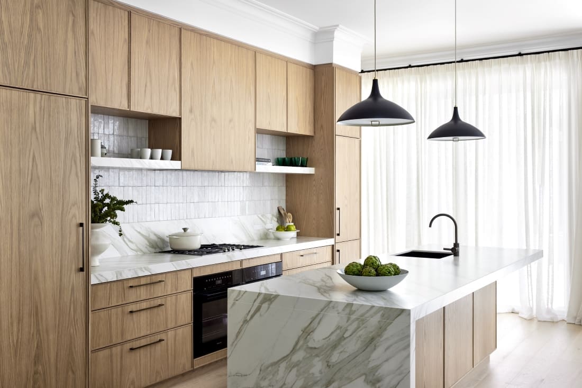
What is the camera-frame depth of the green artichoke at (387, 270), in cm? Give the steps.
Edges: (376, 271), (395, 269)
Real span parallel to the image plane ≈ 9.3 cm
Span in pixels = √((395 - 376)² + (271 - 269)²) = 19 px
Focal length ≈ 560 px
Distance from the camera = focal length × real span / span in pixels = 560 × 9.3 / 19 = 274.1 cm
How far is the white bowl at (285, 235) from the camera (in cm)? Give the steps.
Edges: (269, 232), (297, 232)
Real span parallel to the image plane ≈ 27.7 cm
Span in pixels = 297 - 269 = 28 px
Distance from the camera = focal length × real span / span in pixels = 560 × 27.7 / 28 = 554.0 cm
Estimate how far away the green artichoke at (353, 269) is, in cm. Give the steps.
Edges: (344, 268), (363, 268)
Real span parallel to the image plane ≈ 9.6 cm
Span in pixels = 363 - 344 = 19 px
Distance from the camera = focal length × real span / span in pixels = 560 × 9.6 / 19 = 282.9 cm
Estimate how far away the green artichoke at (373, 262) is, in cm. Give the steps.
Edges: (363, 264), (381, 264)
Real span parallel to the image plane ≈ 9.3 cm
Span in pixels = 381 - 363 = 18 px
Distance from the camera = focal length × real span / span in pixels = 560 × 9.3 / 18 = 289.3 cm
